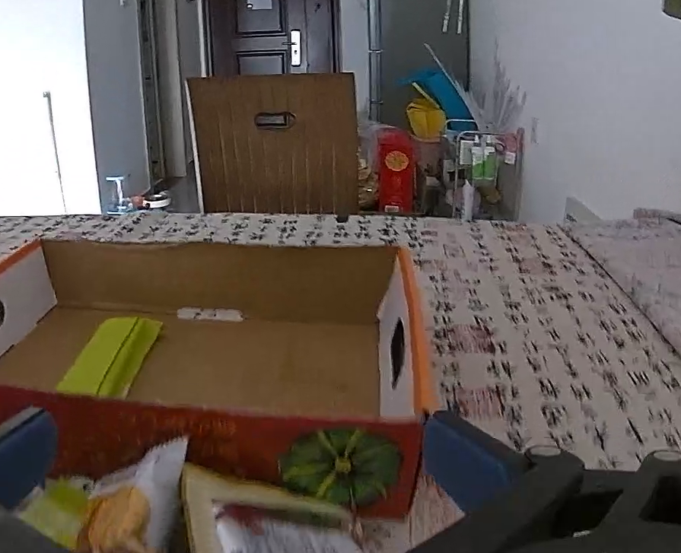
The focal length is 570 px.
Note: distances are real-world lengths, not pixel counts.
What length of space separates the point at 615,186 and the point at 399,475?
1222mm

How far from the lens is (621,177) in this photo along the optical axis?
1.212 meters

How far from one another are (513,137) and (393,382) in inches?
74.22

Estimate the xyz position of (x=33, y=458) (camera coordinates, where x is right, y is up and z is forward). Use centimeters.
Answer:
(-6.2, -3.8, 10.0)

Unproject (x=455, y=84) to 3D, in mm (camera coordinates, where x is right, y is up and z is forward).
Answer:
(516, 817, 2323)

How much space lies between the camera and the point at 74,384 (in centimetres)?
32.8

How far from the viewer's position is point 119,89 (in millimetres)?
2974

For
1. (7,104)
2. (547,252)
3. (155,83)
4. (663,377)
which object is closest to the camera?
(663,377)

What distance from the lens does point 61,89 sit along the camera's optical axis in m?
2.550

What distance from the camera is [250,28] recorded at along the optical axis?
4475 mm

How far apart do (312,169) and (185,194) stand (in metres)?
2.509

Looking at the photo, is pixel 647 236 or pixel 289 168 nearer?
pixel 647 236

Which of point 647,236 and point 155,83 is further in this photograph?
point 155,83

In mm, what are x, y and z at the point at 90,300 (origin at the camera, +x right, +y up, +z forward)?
(-225, -22, 480)

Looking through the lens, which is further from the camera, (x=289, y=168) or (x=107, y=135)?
(x=107, y=135)

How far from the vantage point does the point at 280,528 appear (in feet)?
0.721

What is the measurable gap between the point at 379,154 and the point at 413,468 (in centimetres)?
171.8

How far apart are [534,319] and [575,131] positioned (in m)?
1.210

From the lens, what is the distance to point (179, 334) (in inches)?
17.62

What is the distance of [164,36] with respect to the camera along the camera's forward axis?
147.25 inches

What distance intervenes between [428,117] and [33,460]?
8.870ft

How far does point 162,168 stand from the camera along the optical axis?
3817 millimetres

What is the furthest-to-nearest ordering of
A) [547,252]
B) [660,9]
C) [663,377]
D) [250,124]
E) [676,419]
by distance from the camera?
[250,124] > [660,9] > [547,252] > [663,377] > [676,419]
